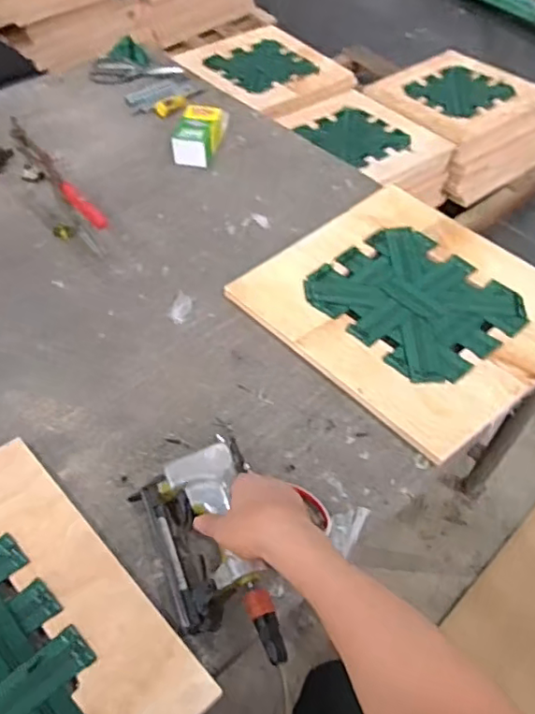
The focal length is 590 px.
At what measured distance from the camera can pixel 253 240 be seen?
104.1 cm

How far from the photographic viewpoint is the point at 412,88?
1943 mm

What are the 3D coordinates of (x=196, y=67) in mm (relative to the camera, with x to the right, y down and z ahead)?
(-208, -831, 1874)

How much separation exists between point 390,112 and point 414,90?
15.5 centimetres

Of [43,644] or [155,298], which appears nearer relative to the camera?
[43,644]

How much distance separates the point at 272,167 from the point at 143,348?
19.66 inches

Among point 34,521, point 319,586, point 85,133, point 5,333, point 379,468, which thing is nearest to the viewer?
point 319,586

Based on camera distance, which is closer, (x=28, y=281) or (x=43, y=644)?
(x=43, y=644)

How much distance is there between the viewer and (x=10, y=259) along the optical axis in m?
0.990

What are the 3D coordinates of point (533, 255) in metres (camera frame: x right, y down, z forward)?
(0.931, -0.342, 2.148)

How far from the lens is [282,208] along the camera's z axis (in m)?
1.092

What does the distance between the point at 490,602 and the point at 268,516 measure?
80.1cm

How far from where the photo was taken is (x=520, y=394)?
0.794m

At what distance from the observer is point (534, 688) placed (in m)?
0.990

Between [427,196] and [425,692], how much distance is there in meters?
1.627

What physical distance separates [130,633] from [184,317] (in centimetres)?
47.3

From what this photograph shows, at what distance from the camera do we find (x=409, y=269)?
96.1cm

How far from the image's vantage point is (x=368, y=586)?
0.455m

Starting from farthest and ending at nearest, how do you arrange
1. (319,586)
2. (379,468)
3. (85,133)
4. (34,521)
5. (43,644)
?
(85,133)
(379,468)
(34,521)
(43,644)
(319,586)

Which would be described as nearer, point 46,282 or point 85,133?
point 46,282

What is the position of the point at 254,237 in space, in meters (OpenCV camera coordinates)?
(-0.022, -0.198, 1.047)

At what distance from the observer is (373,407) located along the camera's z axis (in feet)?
2.595

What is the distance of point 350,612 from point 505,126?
170.8 centimetres
